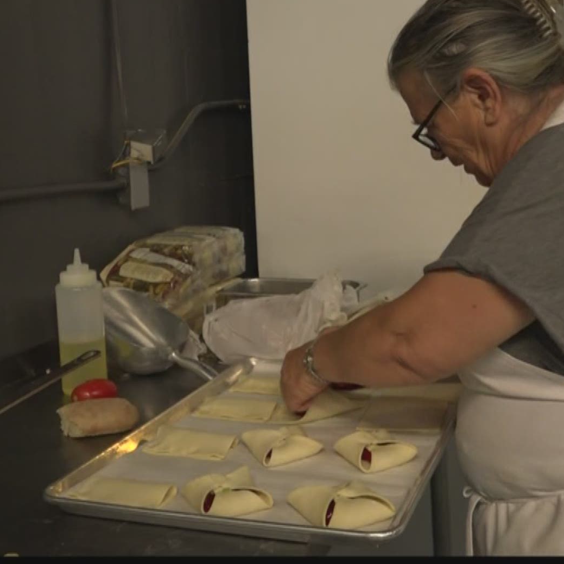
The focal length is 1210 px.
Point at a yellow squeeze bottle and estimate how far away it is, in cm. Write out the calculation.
Location: (80, 322)
Edges: (76, 249), (82, 381)
Size in the image = sqrt((82 - 76)^2 + (381 - 249)^2) = 132 px
True size: about 20.9 cm
Distance = focal length * true size / size in the image = 1210 * 20.9 / 132 = 191.6 cm
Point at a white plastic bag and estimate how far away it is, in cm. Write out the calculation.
Location: (279, 320)
Edges: (207, 343), (384, 297)
Size in the image = sqrt((384 - 207)^2 + (343 - 297)^2) = 183 px
True size: about 31.4 cm
Distance = focal length * true size / size in the image = 1210 * 31.4 / 183 = 207.6 cm
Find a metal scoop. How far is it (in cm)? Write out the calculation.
Location: (146, 335)
Edges: (103, 296), (207, 379)
Size in the image = sqrt((207 - 103)^2 + (379 - 296)^2) = 133 px
True size: about 22.1 cm
Distance = focal length * true size / size in the image = 1210 * 22.1 / 133 = 201.1 cm
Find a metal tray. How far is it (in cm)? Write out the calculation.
Location: (232, 523)
Edges: (50, 485), (422, 494)
Size in the image = sqrt((422 - 50)^2 + (494 - 485)^2) = 372 px
True size: about 45.9 cm
Distance = focal length * true size / size in the image = 1210 * 45.9 / 372 = 149.3 cm
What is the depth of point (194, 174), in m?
2.534
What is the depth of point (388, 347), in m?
1.538
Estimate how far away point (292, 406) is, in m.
1.767
